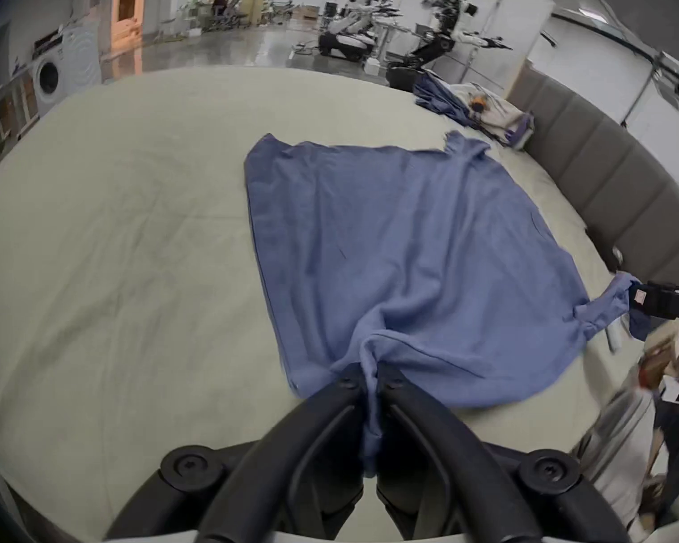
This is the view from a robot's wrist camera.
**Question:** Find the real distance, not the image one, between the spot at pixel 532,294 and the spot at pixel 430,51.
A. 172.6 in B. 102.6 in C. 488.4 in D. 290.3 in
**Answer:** B

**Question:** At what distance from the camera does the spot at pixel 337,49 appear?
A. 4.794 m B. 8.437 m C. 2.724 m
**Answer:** C

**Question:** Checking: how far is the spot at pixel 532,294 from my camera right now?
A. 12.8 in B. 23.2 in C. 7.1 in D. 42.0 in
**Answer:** A

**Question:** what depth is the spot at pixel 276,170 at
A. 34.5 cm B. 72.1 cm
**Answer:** A

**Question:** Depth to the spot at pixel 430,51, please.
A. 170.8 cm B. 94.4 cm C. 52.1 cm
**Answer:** A

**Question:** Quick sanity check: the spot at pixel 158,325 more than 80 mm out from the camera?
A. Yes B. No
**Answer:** A

